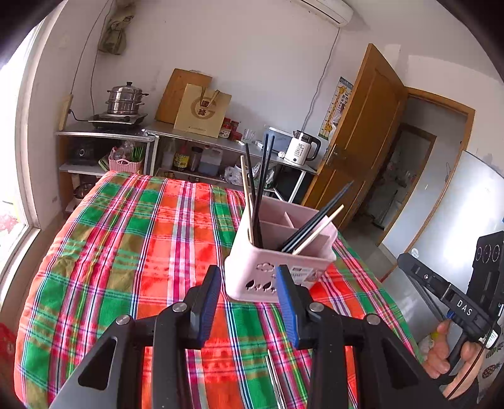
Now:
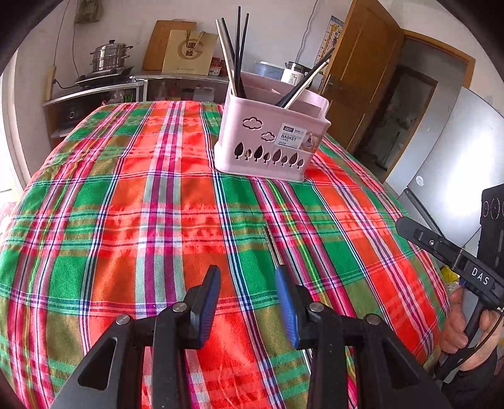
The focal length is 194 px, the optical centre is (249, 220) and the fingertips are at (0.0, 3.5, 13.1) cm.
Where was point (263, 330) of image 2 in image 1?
out of view
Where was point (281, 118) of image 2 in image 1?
[291, 262]
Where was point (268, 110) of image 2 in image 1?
[281, 257]
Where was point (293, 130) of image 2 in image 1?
[301, 269]
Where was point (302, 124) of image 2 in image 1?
[310, 264]
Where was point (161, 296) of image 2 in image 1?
out of view
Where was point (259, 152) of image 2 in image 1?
[267, 285]
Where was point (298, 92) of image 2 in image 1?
[310, 238]
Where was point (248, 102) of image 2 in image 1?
[263, 252]
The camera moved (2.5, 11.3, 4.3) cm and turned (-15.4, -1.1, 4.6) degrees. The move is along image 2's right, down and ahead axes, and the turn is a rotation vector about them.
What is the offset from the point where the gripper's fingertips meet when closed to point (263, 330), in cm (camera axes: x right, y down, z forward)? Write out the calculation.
In image 1: out of view, so can't triangulate
Depth ~ 13.8 cm
Right of the camera ~ 1.1 cm
Down from the camera ~ 8.9 cm
Offset = (right, down, depth) - fingertips = (1.1, 8.9, 13.8) - (0.0, 3.5, 13.1) = (1.1, 5.4, 0.7) cm
If I closed now, would that point be between the fingertips? no
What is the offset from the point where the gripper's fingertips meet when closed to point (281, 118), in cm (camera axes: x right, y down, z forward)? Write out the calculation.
In image 1: (291, 262)
Lens distortion: too large to triangulate
Depth ~ 22.1 cm
Right of the camera ~ 4.0 cm
Down from the camera ~ -13.0 cm
Offset = (right, down, depth) - fingertips = (4.0, -13.0, 22.1) - (0.0, 3.5, 13.1) = (4.0, -16.5, 9.0) cm
If I closed now, would that point be between the fingertips? no
